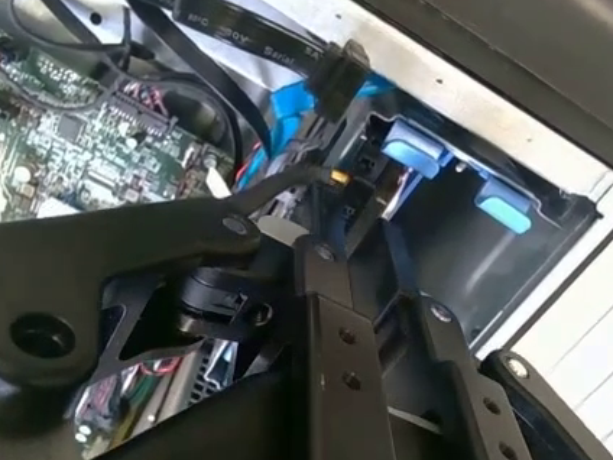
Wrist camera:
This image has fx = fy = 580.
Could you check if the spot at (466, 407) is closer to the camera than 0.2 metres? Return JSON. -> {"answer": true}
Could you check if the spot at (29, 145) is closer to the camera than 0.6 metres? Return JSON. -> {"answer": true}
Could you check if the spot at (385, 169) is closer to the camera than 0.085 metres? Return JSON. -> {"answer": false}
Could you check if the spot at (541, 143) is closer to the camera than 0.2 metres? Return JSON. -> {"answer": true}
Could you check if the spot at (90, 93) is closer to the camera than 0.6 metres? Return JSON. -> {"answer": true}
